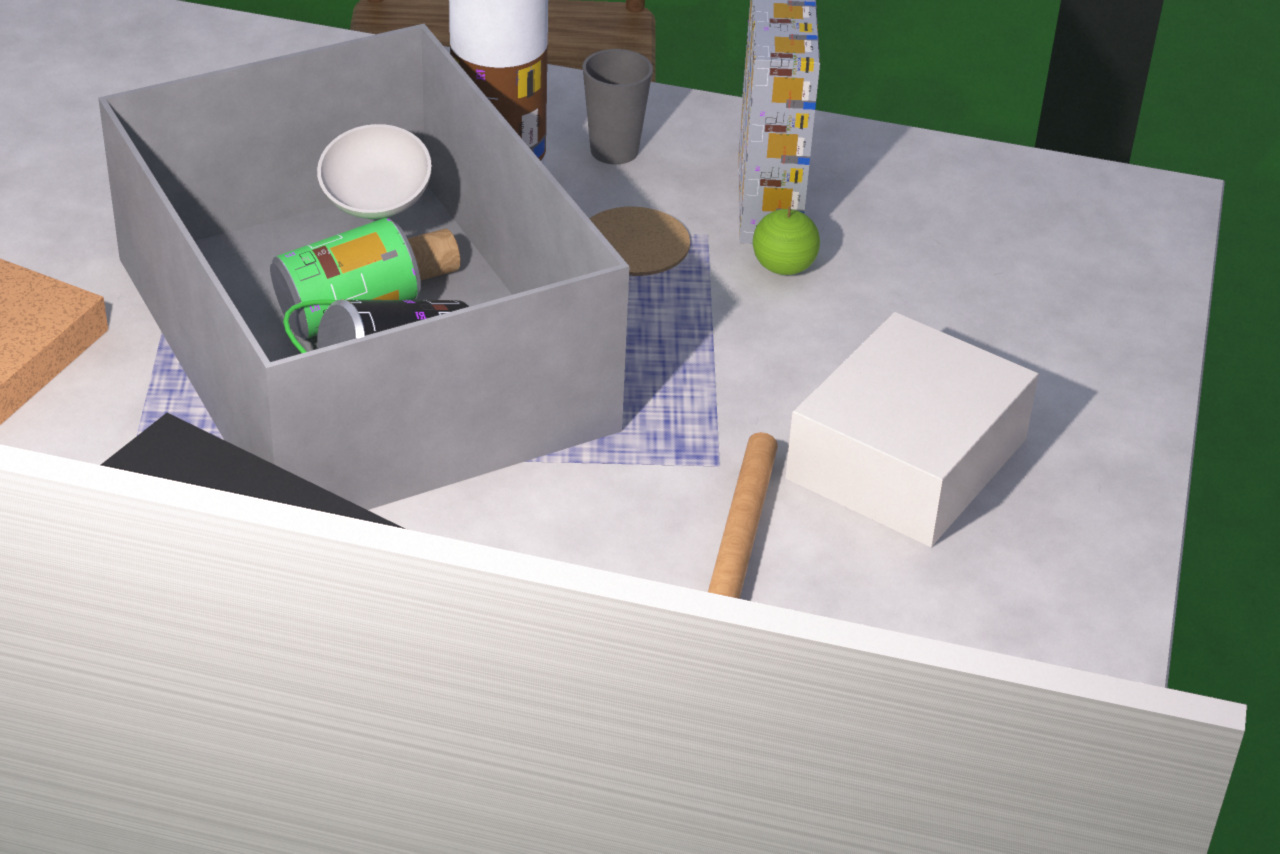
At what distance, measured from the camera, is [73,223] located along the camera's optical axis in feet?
6.93

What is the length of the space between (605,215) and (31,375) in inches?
21.56

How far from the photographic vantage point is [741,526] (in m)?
1.80

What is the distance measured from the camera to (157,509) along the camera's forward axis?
1.38 metres

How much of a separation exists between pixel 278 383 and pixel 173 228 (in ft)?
0.69

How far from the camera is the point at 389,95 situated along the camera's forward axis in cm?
209.9

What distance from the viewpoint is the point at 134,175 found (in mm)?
1920

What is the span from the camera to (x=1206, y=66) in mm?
4219

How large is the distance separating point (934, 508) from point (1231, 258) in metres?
2.12

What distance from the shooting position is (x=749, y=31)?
6.981 feet

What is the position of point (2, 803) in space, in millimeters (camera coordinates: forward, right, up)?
(1604, -441, -261)

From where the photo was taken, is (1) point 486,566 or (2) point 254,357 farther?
(2) point 254,357

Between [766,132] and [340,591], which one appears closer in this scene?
[340,591]

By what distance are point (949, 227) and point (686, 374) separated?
33.9 centimetres

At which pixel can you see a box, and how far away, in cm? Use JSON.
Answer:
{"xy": [777, 109], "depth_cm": 203.4}

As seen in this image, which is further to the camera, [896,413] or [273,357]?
[273,357]

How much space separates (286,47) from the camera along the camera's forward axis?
2357 mm

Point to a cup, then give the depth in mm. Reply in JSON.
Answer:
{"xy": [616, 103], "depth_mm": 2166}

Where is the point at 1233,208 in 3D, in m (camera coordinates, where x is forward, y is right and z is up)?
(3.876, 0.993, 0.365)
